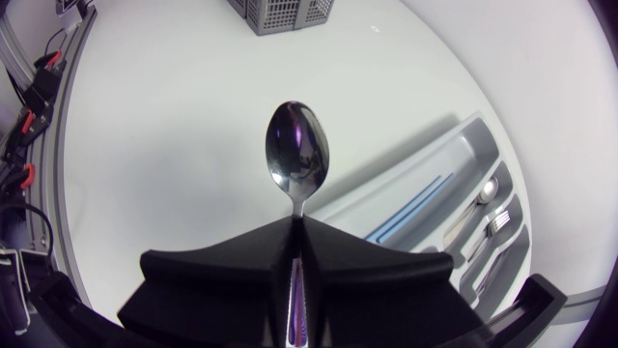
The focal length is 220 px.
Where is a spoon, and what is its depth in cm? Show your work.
Pixel: (299, 134)
Edges: (276, 111), (316, 191)
Apparent span = √((316 - 276)² + (191 - 111)²) = 89 px
Real span ≈ 4.1 cm
Depth = focal length × real span / apparent span = 220 × 4.1 / 89 = 10.1 cm
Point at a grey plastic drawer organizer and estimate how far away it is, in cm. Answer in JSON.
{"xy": [412, 206], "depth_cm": 24.7}
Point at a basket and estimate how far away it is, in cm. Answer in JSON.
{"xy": [275, 15], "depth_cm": 28.6}
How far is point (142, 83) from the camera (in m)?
0.242
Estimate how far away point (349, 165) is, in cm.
25.4
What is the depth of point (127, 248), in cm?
17.0
